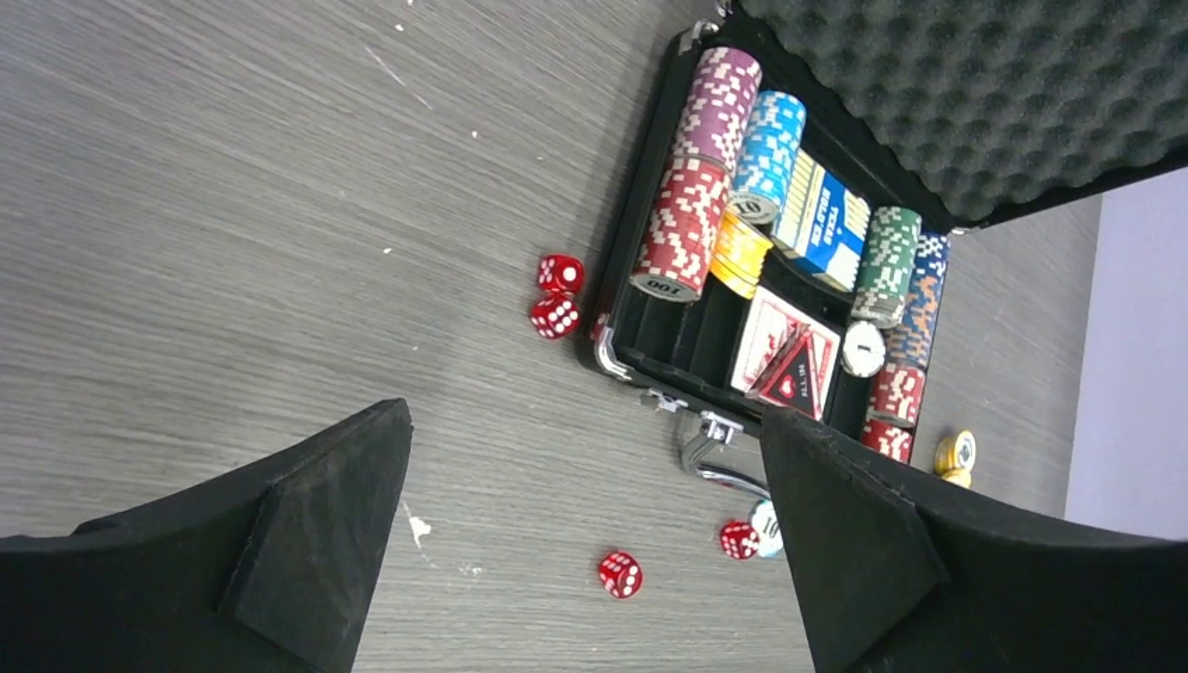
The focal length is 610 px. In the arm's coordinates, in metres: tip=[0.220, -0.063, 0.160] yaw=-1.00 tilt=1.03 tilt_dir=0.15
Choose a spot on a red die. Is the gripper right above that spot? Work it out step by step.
Red die: at (555, 311)
Where the gripper would land: (395, 385)
Gap right in the picture ≈ 0.073 m
Gap up in the picture ≈ 0.035 m
Picture right, in the arm's axes = (cos(yaw), sin(yaw)) = (cos(-1.00), sin(-1.00)) = (0.540, -0.841)
Picture up, in the arm's axes = (-sin(yaw), cos(yaw)) = (0.841, 0.540)
Move = gap right × picture right + gap up × picture up = 0.073 × (0.540, -0.841) + 0.035 × (0.841, 0.540) = (0.069, -0.042) m
Target = tip + move = (0.220, -0.063) + (0.069, -0.042) = (0.289, -0.105) m
Distance to move = √(0.069² + (-0.042)²) = 0.081 m
Lined up (within 0.02 m)? 0.081 ≥ 0.02, so no
